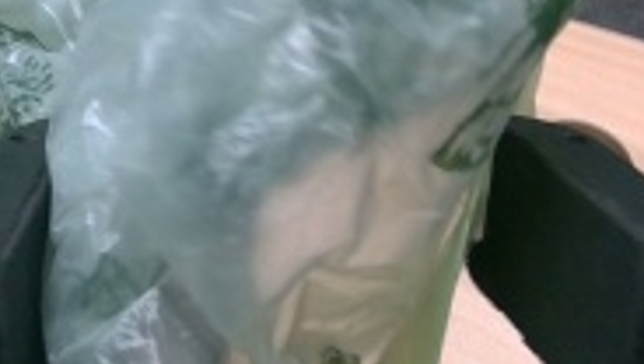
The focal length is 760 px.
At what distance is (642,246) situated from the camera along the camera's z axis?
0.075 metres

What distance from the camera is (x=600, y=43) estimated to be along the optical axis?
0.410 metres

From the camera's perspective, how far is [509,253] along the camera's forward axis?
96 mm

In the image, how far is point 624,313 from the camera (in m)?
0.078

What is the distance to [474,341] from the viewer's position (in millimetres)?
334

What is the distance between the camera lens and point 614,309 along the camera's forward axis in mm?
79

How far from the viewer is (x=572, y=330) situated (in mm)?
86

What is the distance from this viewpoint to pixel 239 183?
73 millimetres

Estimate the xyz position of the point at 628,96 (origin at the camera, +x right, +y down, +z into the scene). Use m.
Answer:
(0.149, -0.043, 0.393)

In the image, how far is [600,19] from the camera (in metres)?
1.220
